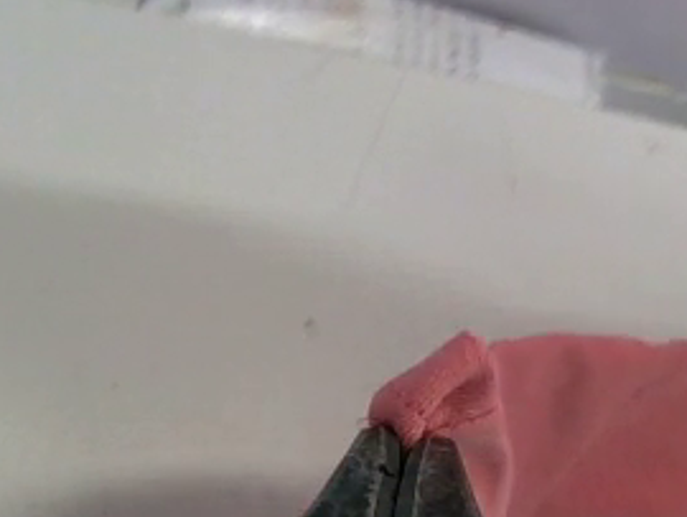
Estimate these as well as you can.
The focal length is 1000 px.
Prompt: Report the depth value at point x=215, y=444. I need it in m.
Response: Approx. 0.504 metres

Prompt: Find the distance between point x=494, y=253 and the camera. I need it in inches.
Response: Approx. 24.1 inches

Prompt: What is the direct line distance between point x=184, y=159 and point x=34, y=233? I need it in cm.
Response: Approx. 8.8 centimetres

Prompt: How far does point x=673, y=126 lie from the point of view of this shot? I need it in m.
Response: Approx. 0.716 metres

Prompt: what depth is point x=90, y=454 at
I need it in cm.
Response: Approx. 47.7 centimetres

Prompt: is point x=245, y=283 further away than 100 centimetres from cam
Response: Nope

